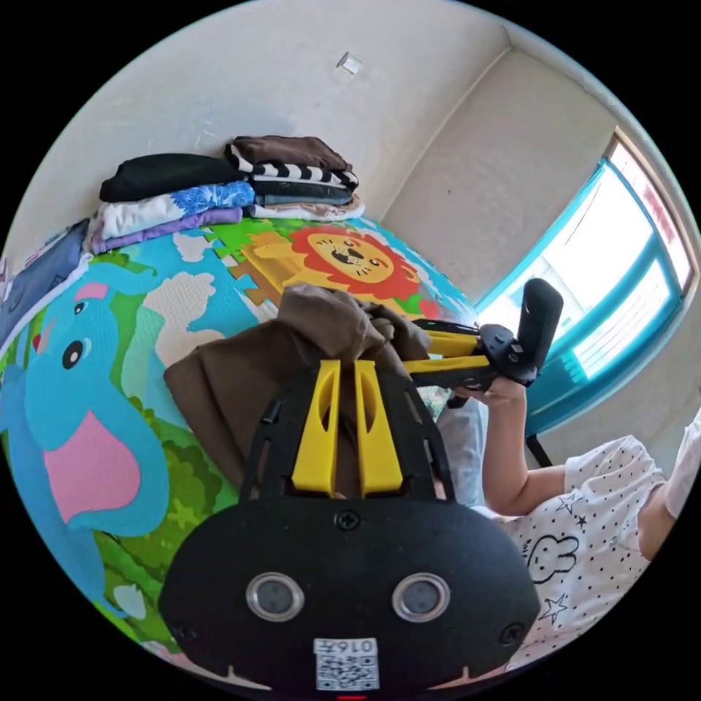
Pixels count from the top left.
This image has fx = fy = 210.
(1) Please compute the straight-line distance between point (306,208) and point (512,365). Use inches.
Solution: 25.0 in
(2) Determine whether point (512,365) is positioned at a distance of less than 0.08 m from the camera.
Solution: No
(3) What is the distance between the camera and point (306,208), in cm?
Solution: 50.6 cm
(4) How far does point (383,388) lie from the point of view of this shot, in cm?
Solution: 9.8 cm
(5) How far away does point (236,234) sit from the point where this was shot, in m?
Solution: 0.366 m
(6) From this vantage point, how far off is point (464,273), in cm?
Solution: 133.6 cm
